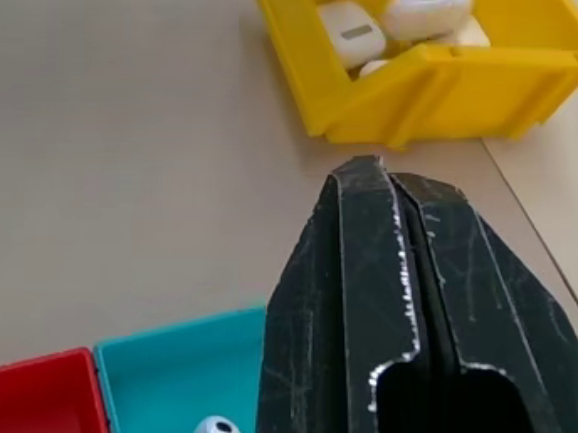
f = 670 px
Question: What's the depth of the spot at (31, 396) in this frame?
Answer: 21.9 centimeters.

Question: What's the depth of the spot at (194, 294) in this frame?
Answer: 26.8 centimeters.

Question: What's the depth of the spot at (568, 213) in this frame?
Answer: 36.5 centimeters.

Question: What's the depth of the spot at (380, 74) in this frame?
Answer: 29.6 centimeters.

Question: What's the depth of the spot at (231, 249) in this frame?
Answer: 28.6 centimeters.

